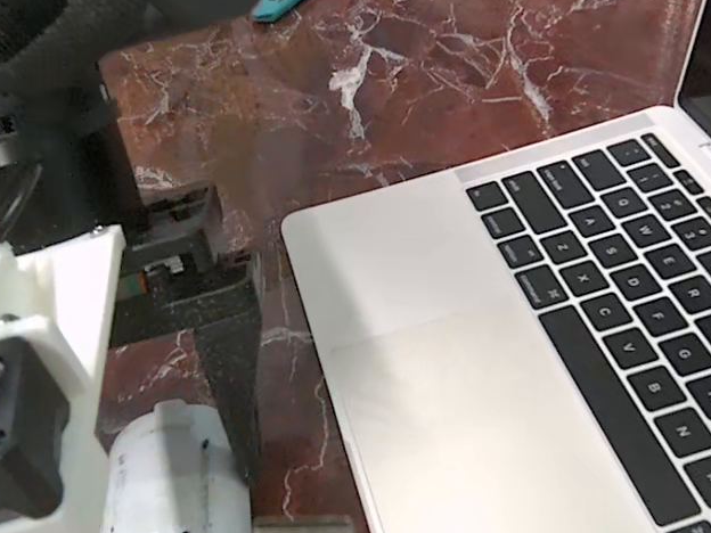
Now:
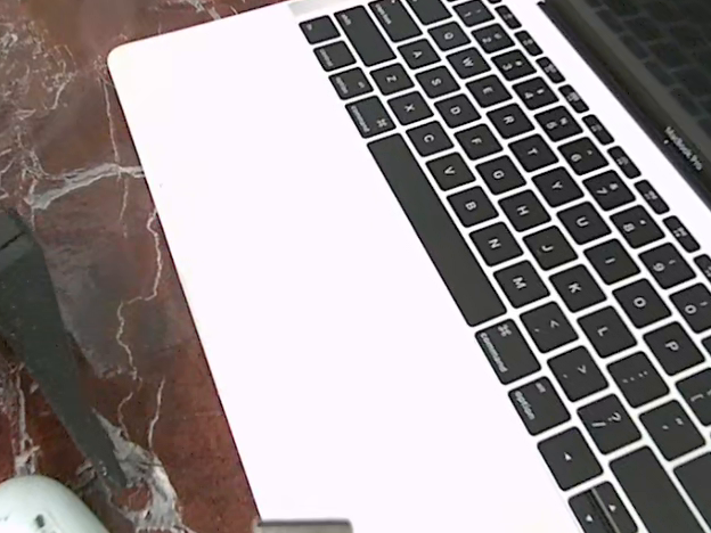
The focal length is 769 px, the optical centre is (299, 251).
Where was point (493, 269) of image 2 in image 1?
[683, 461]
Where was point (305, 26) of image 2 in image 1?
[473, 193]
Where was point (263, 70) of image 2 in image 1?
[433, 238]
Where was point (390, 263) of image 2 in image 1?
[565, 447]
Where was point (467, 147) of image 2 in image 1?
[648, 322]
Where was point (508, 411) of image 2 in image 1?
out of view
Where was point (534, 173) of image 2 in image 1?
out of view
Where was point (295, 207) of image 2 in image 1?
[464, 381]
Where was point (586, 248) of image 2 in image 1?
out of view
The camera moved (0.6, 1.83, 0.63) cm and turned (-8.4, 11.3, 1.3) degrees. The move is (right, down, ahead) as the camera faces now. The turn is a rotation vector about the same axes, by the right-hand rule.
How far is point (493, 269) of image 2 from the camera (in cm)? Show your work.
Match in image 1: (683, 461)
Lens distortion: small, but non-square pixels can throw off triangulation
Depth ≈ 29.5 cm
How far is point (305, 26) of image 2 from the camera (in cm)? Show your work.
Match in image 1: (473, 193)
Lens distortion: small, but non-square pixels can throw off triangulation
Depth ≈ 37.6 cm
